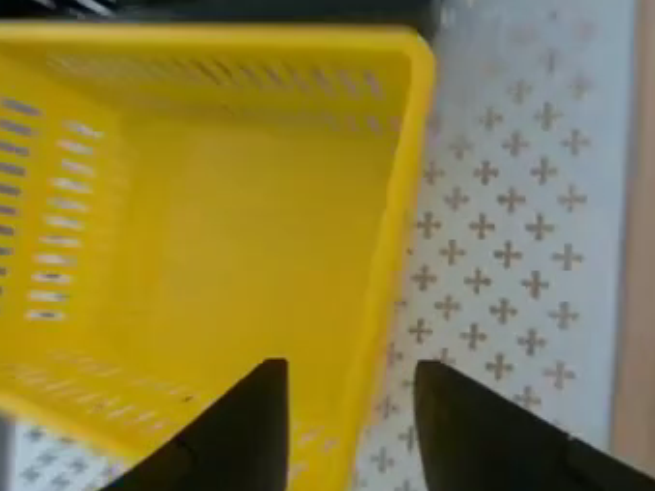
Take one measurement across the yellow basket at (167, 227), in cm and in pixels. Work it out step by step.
Real size ≈ 11.3 cm
Opposite edges: (123, 456), (206, 25)
Size in pixels = √((206 − 123)² + (456 − 25)²) = 439 px
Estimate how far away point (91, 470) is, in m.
0.238
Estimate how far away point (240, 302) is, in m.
0.216
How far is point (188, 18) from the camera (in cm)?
23.4
